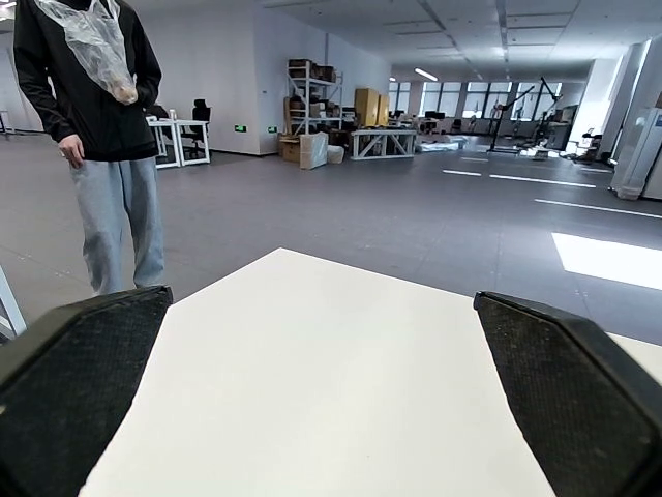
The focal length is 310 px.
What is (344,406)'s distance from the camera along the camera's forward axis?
30.2cm

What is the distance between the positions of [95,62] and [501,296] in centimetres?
158.5

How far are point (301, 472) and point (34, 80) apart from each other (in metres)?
1.57

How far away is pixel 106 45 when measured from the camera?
1143 millimetres

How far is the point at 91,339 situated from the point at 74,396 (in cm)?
1.1

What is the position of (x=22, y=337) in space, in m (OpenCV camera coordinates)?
(-0.057, 0.012, 0.057)

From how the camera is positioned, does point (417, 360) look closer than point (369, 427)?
No

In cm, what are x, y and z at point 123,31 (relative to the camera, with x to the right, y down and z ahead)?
(-80.3, -93.0, 120.9)

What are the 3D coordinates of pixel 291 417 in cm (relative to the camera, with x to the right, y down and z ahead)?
(-3.7, 13.5, 29.0)

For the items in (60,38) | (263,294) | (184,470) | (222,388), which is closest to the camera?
(184,470)

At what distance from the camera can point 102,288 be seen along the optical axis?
145.9 centimetres

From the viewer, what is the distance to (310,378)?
0.33 m

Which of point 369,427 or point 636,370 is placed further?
point 369,427

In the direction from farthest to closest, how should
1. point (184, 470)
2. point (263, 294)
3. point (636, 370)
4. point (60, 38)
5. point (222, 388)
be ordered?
1. point (60, 38)
2. point (263, 294)
3. point (222, 388)
4. point (184, 470)
5. point (636, 370)

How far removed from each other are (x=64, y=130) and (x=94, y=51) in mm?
310

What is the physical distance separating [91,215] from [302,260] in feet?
4.00

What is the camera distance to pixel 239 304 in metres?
0.45

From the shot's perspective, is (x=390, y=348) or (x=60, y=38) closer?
(x=390, y=348)

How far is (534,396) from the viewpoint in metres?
0.07

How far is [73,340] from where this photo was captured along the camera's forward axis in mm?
61

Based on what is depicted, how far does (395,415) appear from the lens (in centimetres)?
29.4

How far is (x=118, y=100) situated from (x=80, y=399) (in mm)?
1572

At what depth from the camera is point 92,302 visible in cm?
7.0
